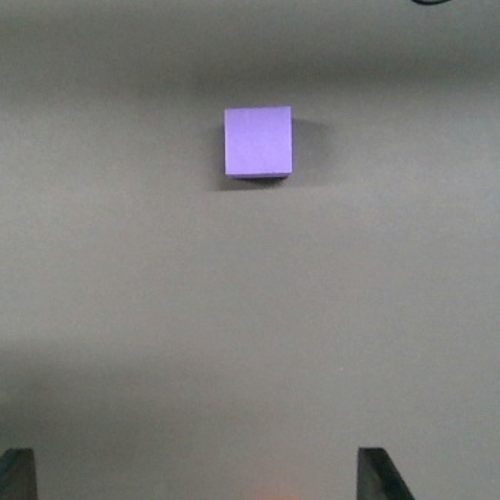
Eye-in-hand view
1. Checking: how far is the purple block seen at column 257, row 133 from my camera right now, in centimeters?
~50.5 centimeters
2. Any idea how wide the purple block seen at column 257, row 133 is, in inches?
~2.4 inches
